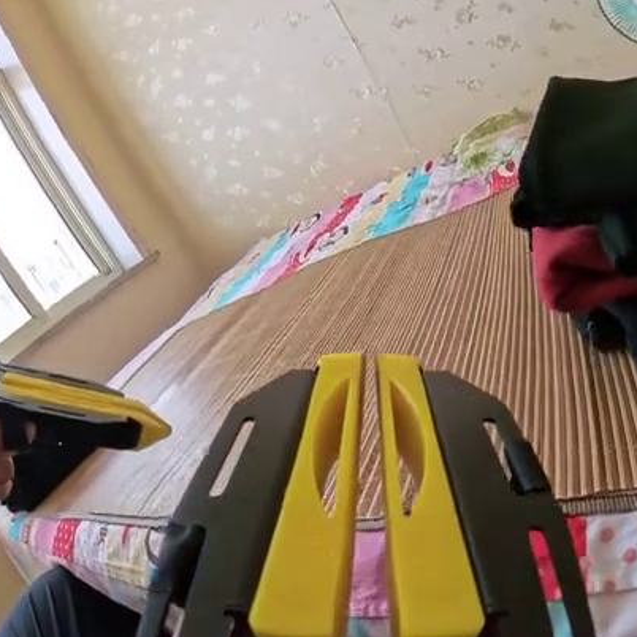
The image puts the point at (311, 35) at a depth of 140.6 cm.
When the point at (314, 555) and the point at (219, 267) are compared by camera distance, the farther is the point at (219, 267).
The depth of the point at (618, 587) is 15.5 cm.
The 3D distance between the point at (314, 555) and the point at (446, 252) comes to 64.8 cm.
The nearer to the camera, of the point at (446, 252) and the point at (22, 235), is the point at (446, 252).
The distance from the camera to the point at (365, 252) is 90.3 cm.
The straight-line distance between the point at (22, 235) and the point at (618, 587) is 214.2 cm.
